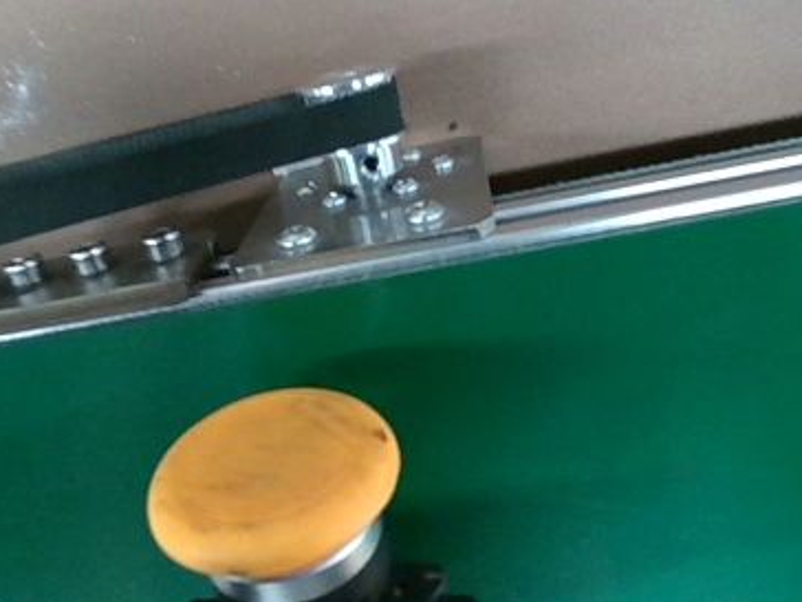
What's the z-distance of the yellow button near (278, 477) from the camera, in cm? 12.6 cm
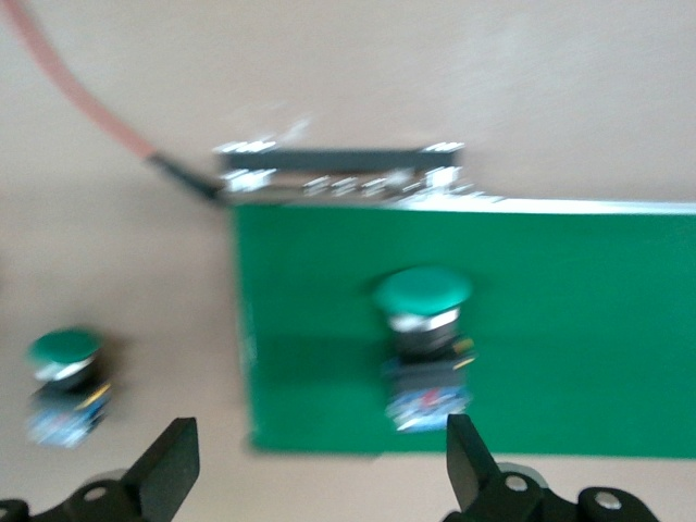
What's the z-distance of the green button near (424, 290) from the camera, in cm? 21.2 cm
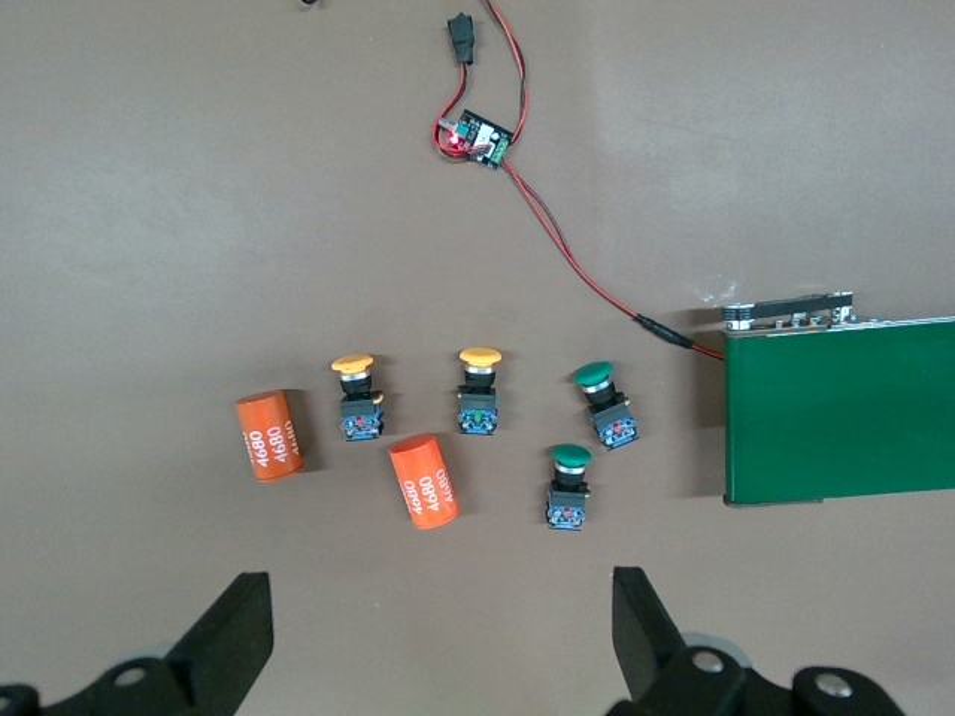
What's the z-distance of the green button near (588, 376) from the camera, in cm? 53.7 cm
